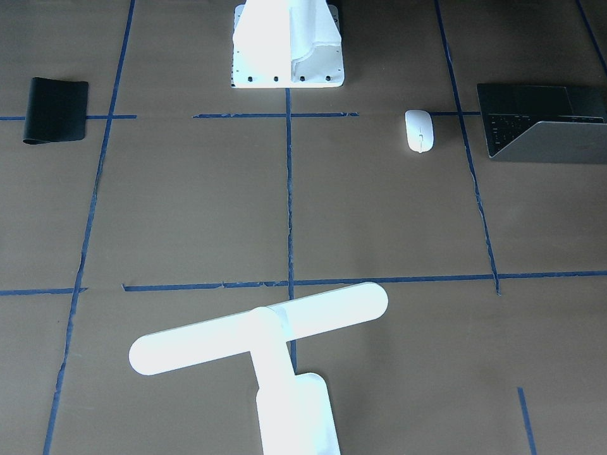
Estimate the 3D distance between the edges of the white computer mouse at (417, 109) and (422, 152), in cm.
10.9
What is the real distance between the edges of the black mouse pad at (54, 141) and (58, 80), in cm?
15.9
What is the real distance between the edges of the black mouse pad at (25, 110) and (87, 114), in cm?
13.2
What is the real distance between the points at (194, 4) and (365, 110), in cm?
54.0
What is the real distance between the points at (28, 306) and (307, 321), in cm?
61.1
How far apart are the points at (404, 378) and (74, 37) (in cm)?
109.0
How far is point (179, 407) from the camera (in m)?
0.738
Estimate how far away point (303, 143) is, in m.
0.967
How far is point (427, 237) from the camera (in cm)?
88.8
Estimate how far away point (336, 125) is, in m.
0.996
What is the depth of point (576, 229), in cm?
91.5
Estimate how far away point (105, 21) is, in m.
1.086
